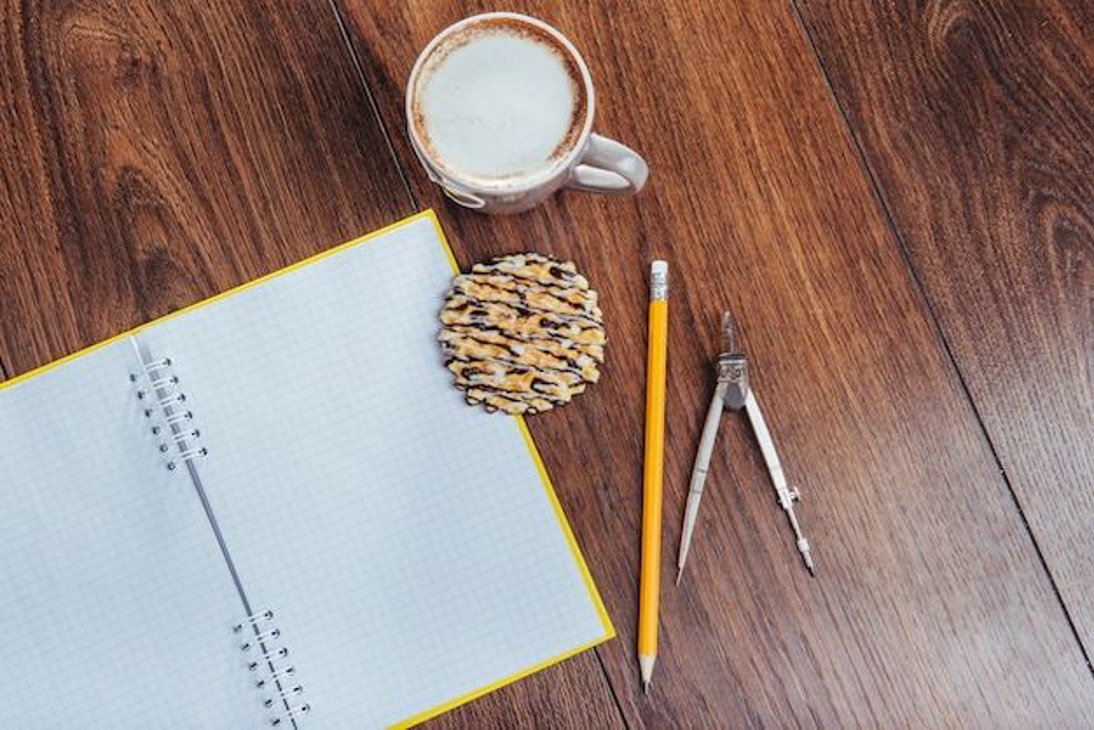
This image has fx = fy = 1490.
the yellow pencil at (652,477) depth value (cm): 66
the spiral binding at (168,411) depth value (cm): 66
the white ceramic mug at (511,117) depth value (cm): 61
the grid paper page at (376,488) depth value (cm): 66
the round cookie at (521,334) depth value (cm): 66
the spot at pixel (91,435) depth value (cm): 66
